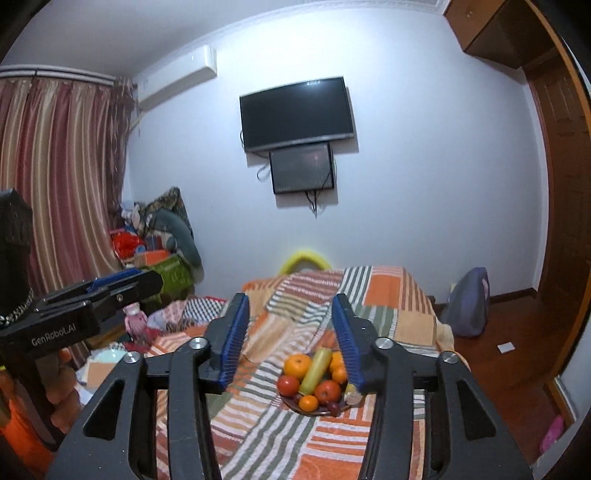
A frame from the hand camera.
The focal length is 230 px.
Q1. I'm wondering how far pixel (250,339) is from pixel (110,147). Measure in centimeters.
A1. Looks like 207.2 centimeters.

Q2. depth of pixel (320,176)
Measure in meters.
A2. It's 1.345 meters away.

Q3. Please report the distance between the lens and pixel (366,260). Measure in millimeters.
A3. Depth: 1481 millimeters.

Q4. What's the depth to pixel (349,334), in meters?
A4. Pixel (349,334) sits about 0.084 meters away.

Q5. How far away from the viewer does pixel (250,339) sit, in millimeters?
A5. It's about 577 millimeters away.

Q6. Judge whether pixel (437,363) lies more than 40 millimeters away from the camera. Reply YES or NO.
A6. YES

